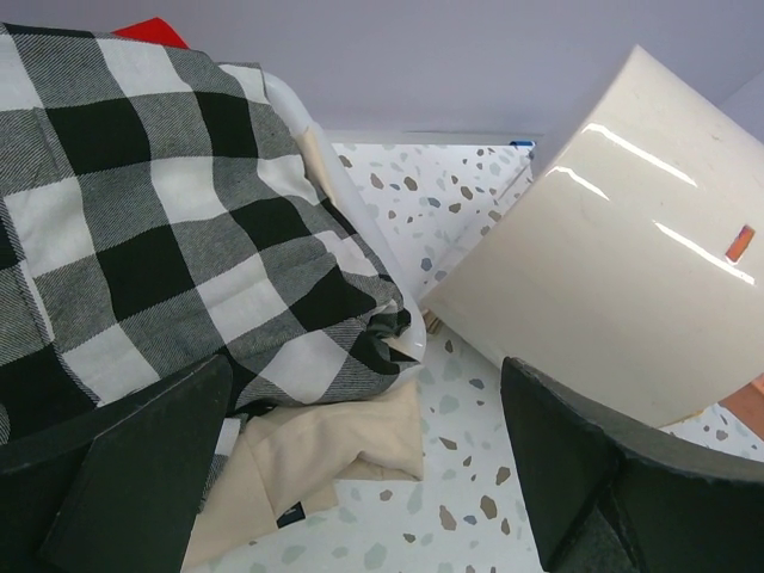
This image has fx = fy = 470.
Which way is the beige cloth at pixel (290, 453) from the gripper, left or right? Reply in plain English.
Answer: With the gripper as reference, the beige cloth at pixel (290, 453) sits to the left.
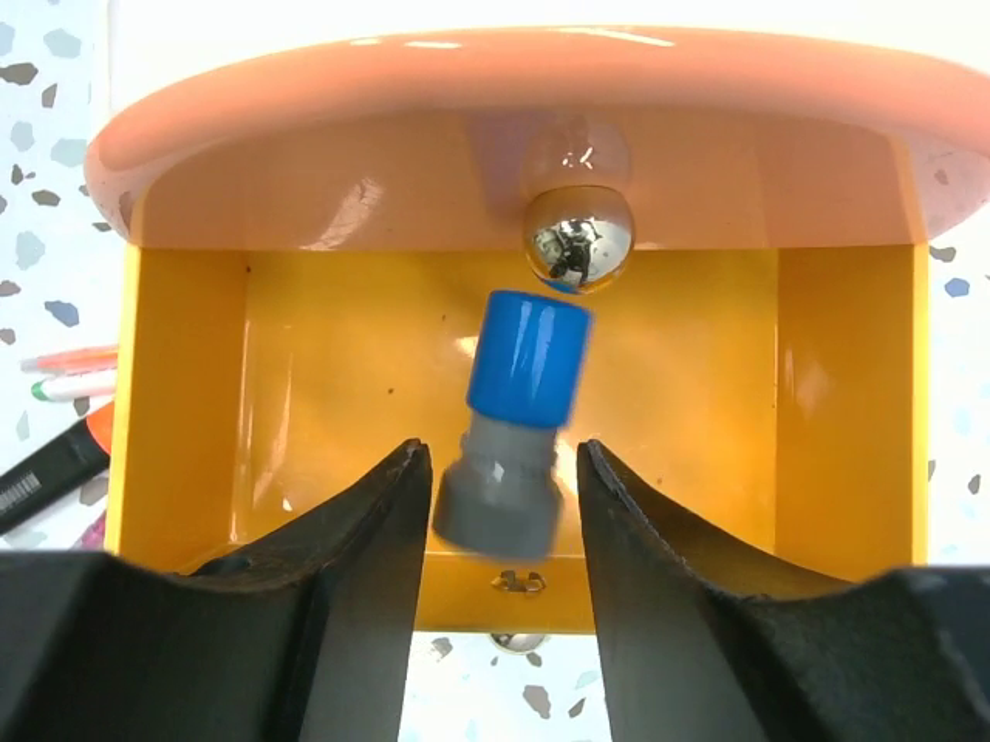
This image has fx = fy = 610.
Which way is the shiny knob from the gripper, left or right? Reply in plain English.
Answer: With the gripper as reference, the shiny knob sits to the right.
